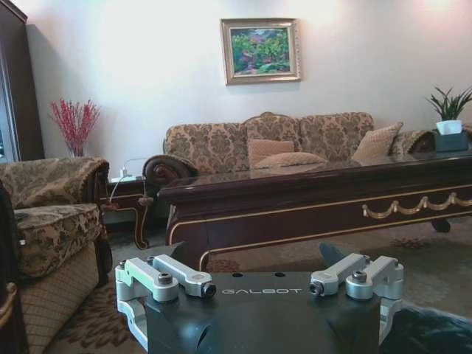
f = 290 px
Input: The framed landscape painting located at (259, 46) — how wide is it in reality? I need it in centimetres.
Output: 79.1 centimetres
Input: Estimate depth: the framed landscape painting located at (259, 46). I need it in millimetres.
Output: 2998 millimetres
